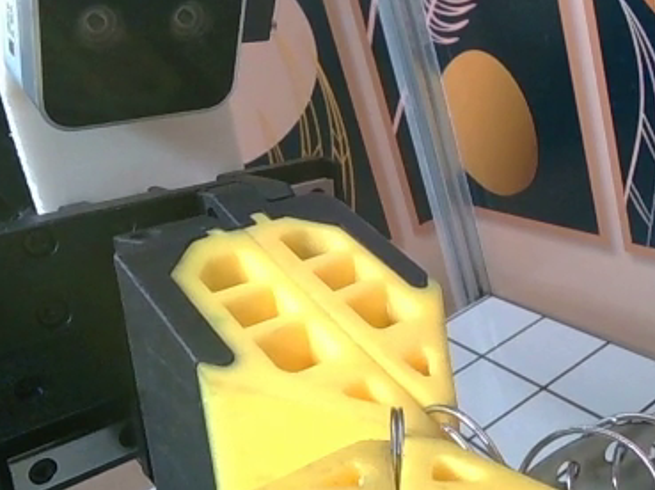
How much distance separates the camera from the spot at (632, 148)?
It's roughly 63.1cm from the lens.
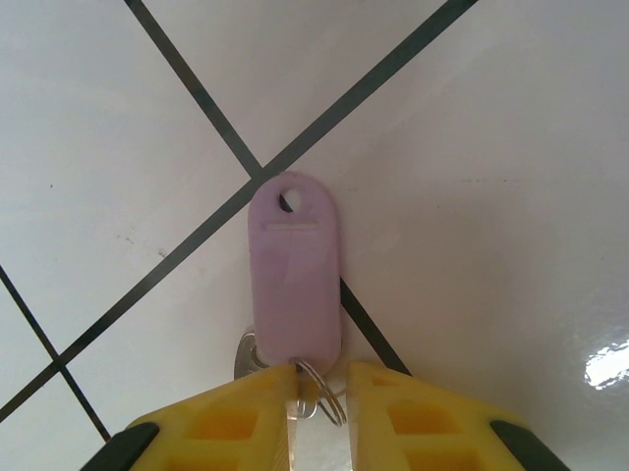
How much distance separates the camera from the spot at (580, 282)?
It's roughly 7.5cm from the lens.
